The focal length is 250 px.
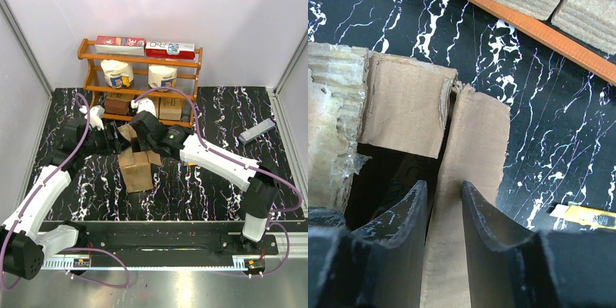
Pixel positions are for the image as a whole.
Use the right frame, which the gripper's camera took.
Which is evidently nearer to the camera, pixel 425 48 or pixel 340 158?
pixel 340 158

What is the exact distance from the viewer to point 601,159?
363mm

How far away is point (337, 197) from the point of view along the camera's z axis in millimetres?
129

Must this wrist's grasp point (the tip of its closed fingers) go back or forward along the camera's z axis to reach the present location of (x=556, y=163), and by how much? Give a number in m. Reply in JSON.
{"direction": "forward", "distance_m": 0.211}

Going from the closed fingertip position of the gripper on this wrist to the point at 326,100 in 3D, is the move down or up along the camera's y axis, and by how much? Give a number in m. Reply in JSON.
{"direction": "up", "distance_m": 0.050}

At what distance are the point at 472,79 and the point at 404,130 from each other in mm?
244

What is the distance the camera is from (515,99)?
0.361 meters

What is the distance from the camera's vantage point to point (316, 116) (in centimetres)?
13.1

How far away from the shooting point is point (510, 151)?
358 millimetres

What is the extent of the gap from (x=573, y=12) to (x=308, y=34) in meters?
0.359

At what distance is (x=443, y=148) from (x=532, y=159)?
0.783ft

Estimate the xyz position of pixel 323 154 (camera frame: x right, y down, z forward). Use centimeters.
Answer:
(-7.5, 0.0, 13.1)

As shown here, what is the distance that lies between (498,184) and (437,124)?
63mm

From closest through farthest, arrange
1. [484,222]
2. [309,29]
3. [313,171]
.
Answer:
1. [484,222]
2. [313,171]
3. [309,29]

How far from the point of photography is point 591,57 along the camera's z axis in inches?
13.49

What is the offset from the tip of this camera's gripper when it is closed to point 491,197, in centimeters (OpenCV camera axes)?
(3.0, 0.8, 2.0)

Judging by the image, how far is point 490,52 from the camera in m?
0.362

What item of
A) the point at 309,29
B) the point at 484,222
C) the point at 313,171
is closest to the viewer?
the point at 484,222

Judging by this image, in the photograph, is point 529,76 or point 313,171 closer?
point 313,171

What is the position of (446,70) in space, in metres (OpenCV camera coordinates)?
(-0.009, -0.046, 0.139)

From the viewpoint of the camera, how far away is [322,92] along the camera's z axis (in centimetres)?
13.1

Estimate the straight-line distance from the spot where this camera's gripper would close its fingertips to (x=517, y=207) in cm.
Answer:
23.0

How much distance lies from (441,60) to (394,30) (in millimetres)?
80

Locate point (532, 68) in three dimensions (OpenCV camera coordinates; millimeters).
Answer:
(101, -121, 364)

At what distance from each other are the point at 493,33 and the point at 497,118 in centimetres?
25.1

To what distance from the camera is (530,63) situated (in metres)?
0.364
